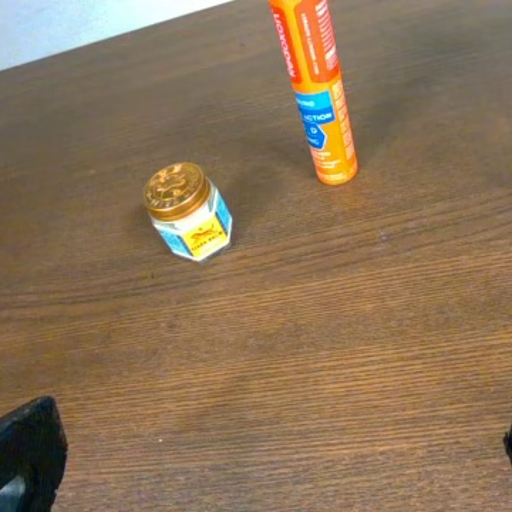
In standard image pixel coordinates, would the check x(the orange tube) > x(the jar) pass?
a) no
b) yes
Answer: b) yes
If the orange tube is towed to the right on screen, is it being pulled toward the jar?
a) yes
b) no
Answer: b) no
